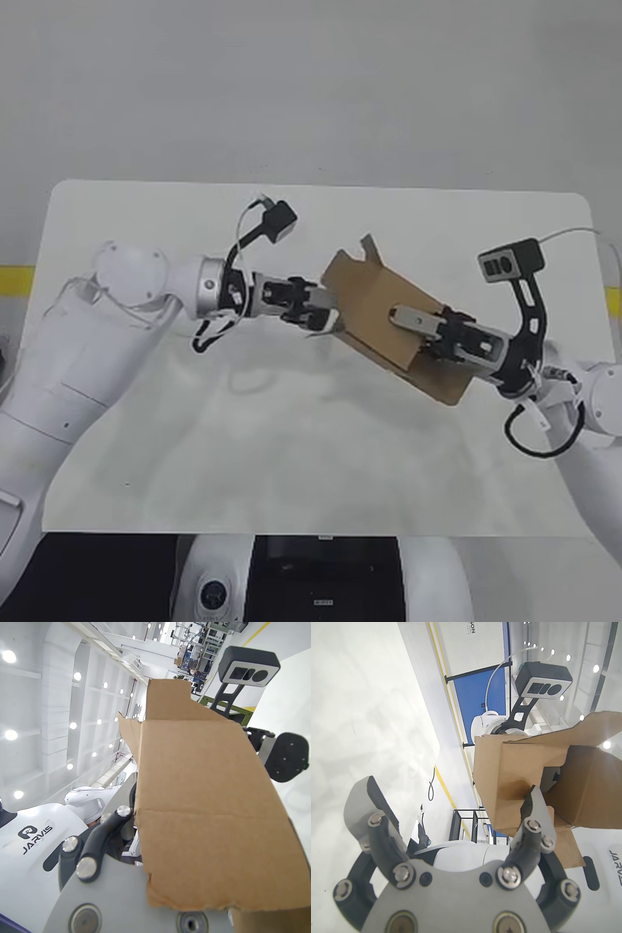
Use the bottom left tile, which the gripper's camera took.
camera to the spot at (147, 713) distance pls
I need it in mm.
Approx. 109 millimeters
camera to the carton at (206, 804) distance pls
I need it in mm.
Approx. 73 millimeters
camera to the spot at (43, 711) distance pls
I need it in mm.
Approx. 3822 millimeters
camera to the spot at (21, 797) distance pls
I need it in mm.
Approx. 3933 millimeters
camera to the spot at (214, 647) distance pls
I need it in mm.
Approx. 3524 millimeters
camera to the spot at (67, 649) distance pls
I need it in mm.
Approx. 3510 millimeters
